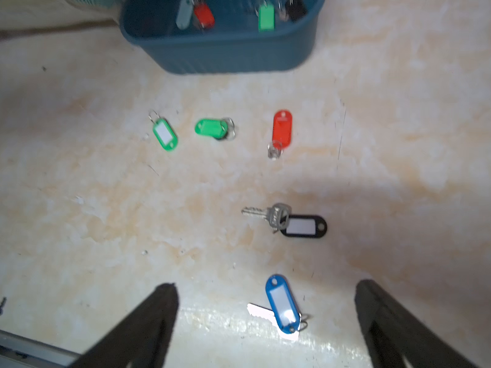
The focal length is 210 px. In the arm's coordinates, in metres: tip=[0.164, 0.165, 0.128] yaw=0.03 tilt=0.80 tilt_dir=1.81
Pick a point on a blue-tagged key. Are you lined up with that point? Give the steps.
Blue-tagged key: pixel (282, 300)
Where the gripper would land if lowered straight down: (290, 273)
Error right in the image ≈ -0.009 m
Error up in the image ≈ -0.022 m
Image right, in the arm's axes = (cos(yaw), sin(yaw)) = (cos(0.03), sin(0.03)) = (1.000, 0.030)
Image up, in the arm's axes = (-sin(yaw), cos(yaw)) = (-0.030, 1.000)
Move = error right × image right + error up × image up = -0.009 × (1.000, 0.030) + (-0.022) × (-0.030, 1.000) = (-0.008, -0.022) m
New position = tip + move = (0.164, 0.165) + (-0.008, -0.022) = (0.156, 0.143) m
Length of the move = √((-0.008)² + (-0.022)²) = 0.023 m
Lined up (within 0.02 m)? 0.023 ≥ 0.02, so no
